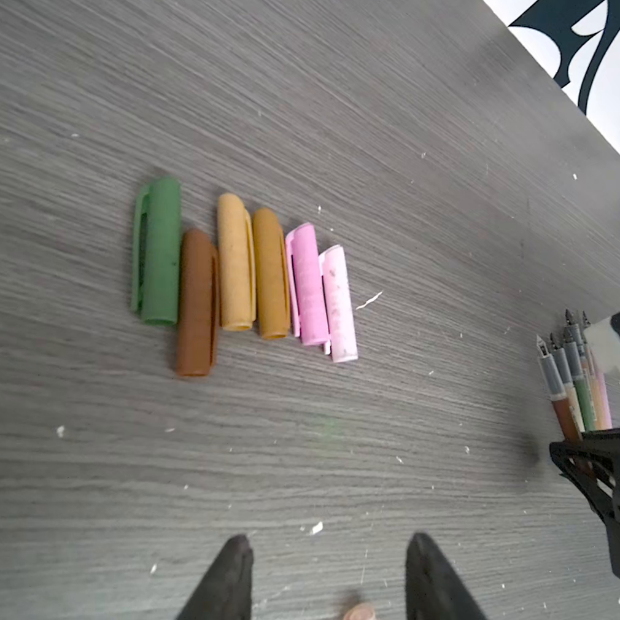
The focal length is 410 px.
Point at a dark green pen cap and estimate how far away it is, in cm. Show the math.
Position in the image: (158, 205)
Opposite edges: (153, 323), (159, 179)
Apparent size = √((159 - 153)² + (323 - 179)²) = 144 px
True size ≈ 5.7 cm
Distance = focal length · true size / apparent size = 410 · 5.7 / 144 = 16.2 cm
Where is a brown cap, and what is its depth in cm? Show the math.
Position in the image: (198, 253)
Opposite edges: (195, 376), (202, 231)
Apparent size = √((202 - 195)² + (376 - 231)²) = 145 px
True size ≈ 5.8 cm
Distance = focal length · true size / apparent size = 410 · 5.8 / 145 = 16.4 cm
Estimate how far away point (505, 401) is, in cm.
30.3
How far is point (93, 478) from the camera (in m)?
0.148
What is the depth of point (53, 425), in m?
0.145
